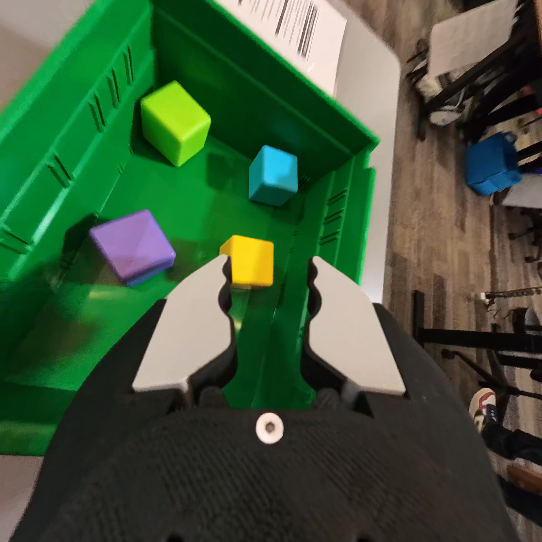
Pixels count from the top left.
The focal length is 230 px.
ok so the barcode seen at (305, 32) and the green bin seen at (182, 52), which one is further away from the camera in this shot the barcode
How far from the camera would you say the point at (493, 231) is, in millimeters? 2210mm
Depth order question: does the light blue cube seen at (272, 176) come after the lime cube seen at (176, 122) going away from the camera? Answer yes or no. yes
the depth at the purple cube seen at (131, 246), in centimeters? 15.9cm
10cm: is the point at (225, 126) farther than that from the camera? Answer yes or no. yes
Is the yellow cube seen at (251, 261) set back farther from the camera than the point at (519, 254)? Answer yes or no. no
